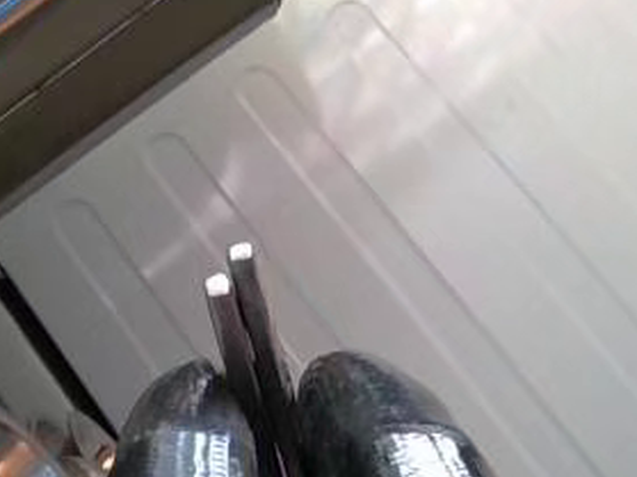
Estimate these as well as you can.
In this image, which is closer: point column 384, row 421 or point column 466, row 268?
point column 384, row 421
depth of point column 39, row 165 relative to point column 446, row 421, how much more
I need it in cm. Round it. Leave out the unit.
29
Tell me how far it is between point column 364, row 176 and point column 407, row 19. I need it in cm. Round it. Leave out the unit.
13
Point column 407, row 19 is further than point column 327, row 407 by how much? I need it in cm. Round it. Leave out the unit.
63
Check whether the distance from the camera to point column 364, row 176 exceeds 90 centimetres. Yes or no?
No
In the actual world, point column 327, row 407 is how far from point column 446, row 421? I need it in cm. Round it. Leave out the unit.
1
